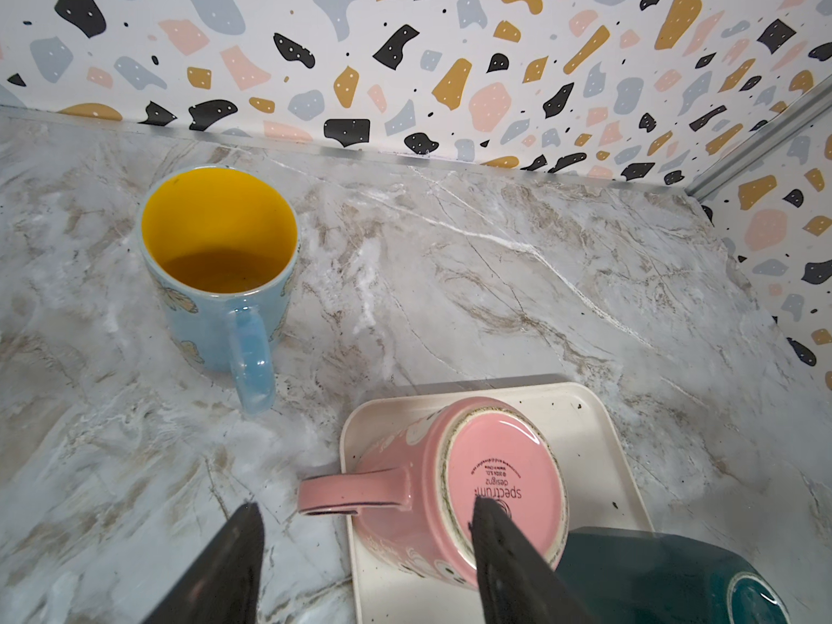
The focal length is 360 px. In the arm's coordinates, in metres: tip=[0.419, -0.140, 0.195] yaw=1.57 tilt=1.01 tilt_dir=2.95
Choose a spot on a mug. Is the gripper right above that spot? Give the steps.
Mug: at (217, 228)
Spot straight below the gripper: (289, 534)
Error right in the picture ~ -0.075 m
Error up in the picture ~ 0.173 m
Picture right, in the arm's axes = (cos(yaw), sin(yaw)) = (cos(1.57), sin(1.57)) = (0.001, 1.000)
Picture up, in the arm's axes = (-sin(yaw), cos(yaw)) = (-1.000, 0.001)
Move = error right * picture right + error up * picture up = -0.075 * (0.001, 1.000) + 0.173 * (-1.000, 0.001) = (-0.173, -0.075) m
Goal = tip + move = (0.419, -0.140) + (-0.173, -0.075) = (0.246, -0.215) m
Distance to move = sqrt((-0.173)**2 + (-0.075)**2) = 0.189 m
Lined up (within 0.02 m)? 0.189 >= 0.02, so no
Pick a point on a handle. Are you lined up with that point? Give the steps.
Handle: at (332, 494)
Spot straight below the gripper: (289, 534)
Error right in the picture ~ 0.013 m
Error up in the picture ~ 0.017 m
Picture right, in the arm's axes = (cos(yaw), sin(yaw)) = (cos(1.57), sin(1.57)) = (0.001, 1.000)
Picture up, in the arm's axes = (-sin(yaw), cos(yaw)) = (-1.000, 0.001)
Move = error right * picture right + error up * picture up = 0.013 * (0.001, 1.000) + 0.017 * (-1.000, 0.001) = (-0.017, 0.013) m
Goal = tip + move = (0.419, -0.140) + (-0.017, 0.013) = (0.402, -0.127) m
Distance to move = sqrt((-0.017)**2 + 0.013**2) = 0.021 m
Lined up (within 0.02 m)? 0.021 >= 0.02, so no
